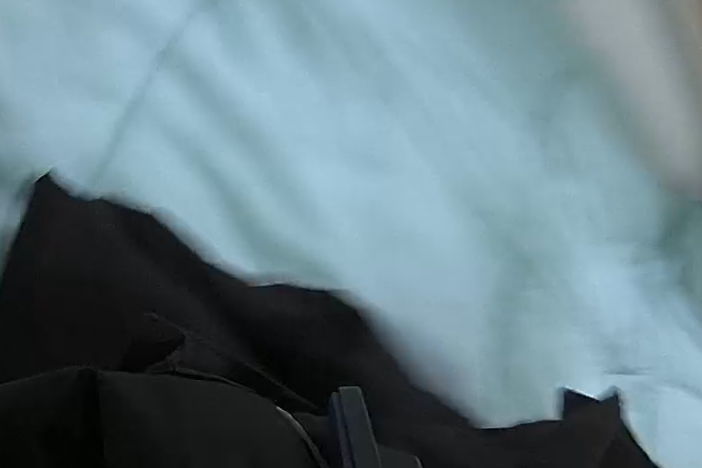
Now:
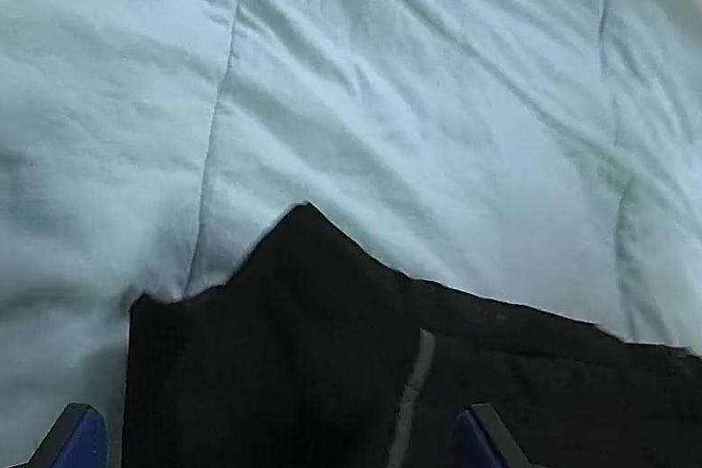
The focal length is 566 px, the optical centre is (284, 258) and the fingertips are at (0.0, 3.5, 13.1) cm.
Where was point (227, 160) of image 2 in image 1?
[146, 114]
